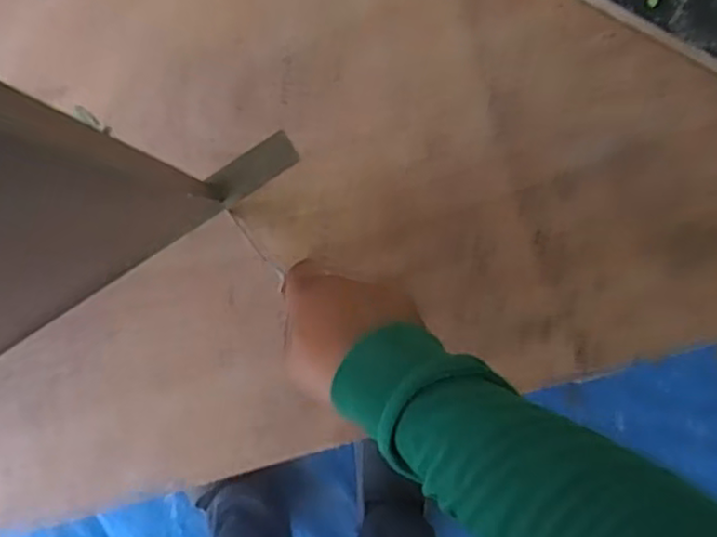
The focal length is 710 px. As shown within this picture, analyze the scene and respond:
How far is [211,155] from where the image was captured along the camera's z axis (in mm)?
569

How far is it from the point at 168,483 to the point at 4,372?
15.4 centimetres

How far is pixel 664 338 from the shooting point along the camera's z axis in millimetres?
582

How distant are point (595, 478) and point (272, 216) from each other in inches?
13.03

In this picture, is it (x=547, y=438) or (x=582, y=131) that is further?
(x=582, y=131)

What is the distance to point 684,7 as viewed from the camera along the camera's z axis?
1.845 ft

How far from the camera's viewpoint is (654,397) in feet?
4.034

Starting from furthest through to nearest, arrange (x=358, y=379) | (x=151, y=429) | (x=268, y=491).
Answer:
(x=268, y=491) → (x=151, y=429) → (x=358, y=379)

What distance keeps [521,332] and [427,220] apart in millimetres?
116

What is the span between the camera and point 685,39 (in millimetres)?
567

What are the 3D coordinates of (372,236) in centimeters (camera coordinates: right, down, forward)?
(1.1, -2.6, 57.0)

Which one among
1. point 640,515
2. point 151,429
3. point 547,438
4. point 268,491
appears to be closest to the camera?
point 640,515

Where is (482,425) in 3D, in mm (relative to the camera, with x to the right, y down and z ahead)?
(65, 82, 373)

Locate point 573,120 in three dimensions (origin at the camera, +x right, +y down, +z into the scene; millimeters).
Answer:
(175, -121, 575)

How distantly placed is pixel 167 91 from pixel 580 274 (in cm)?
36.3

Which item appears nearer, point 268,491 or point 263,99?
point 263,99

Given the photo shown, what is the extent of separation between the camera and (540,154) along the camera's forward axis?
1.889 ft

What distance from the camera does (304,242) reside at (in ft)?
1.870

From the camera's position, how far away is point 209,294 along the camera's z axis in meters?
0.567

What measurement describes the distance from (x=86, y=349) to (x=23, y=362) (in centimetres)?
4.9

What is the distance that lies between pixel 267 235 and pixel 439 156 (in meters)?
0.152

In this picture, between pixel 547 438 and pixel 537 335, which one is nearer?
pixel 547 438

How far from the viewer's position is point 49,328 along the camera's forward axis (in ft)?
1.863
